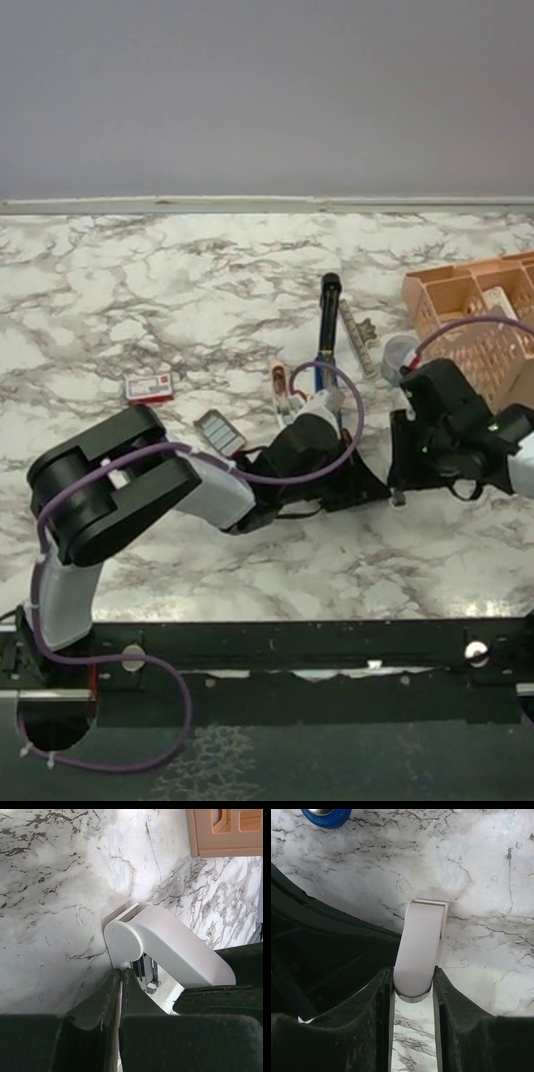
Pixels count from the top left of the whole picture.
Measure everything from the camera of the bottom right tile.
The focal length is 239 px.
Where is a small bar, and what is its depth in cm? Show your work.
Position in the image: (421, 940)
Opposite edges: (399, 945), (437, 954)
Size in the image = sqrt((437 - 399)^2 + (954 - 945)^2) = 39 px
Actual size ≈ 2.3 cm
Distance = focal length * actual size / size in the image = 239 * 2.3 / 39 = 14.1 cm
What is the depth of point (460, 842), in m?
0.156
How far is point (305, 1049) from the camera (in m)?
0.041
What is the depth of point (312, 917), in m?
0.126
